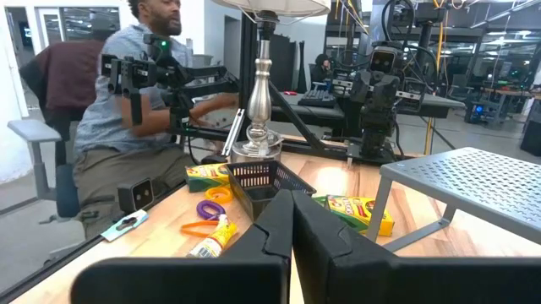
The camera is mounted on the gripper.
Weighing point 393,52 against point 397,236 for camera distance, the nearer is point 397,236.
Measured from the camera, point 296,186 is 50 cm away.
The camera sees point 166,116 at a depth of 86 cm.
The distance from the camera to point 475,78 comes out to 384 cm.
Relative to the camera, point 300,29 sits at a depth of 330 cm.
Point 245,26 lies at roughly 68 cm from the camera.
